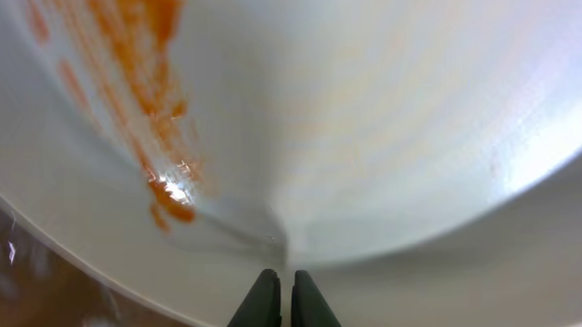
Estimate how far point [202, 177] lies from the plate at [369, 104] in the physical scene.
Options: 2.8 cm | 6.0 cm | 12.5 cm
6.0 cm
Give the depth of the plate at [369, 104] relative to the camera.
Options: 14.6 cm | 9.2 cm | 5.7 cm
9.2 cm
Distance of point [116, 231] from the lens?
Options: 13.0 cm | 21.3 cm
13.0 cm
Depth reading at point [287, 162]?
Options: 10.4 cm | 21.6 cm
10.4 cm
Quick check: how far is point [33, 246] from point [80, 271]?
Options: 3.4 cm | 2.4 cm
2.4 cm
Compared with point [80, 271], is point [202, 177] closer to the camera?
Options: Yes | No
Yes
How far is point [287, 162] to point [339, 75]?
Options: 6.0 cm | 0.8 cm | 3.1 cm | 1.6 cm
3.1 cm
